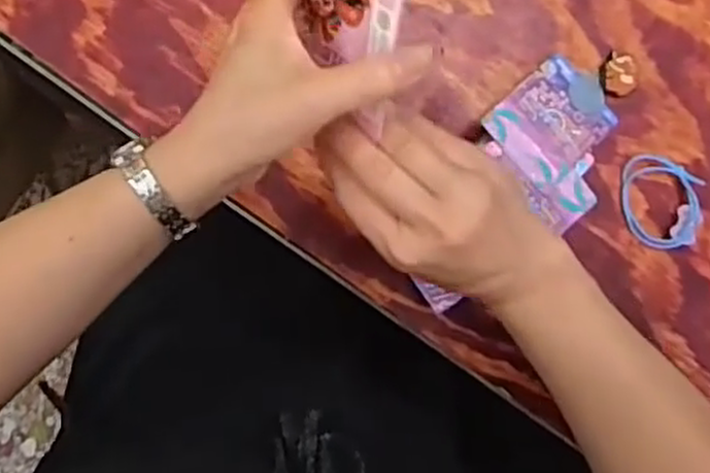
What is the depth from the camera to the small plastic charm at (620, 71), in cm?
53.7
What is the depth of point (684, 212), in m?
0.517
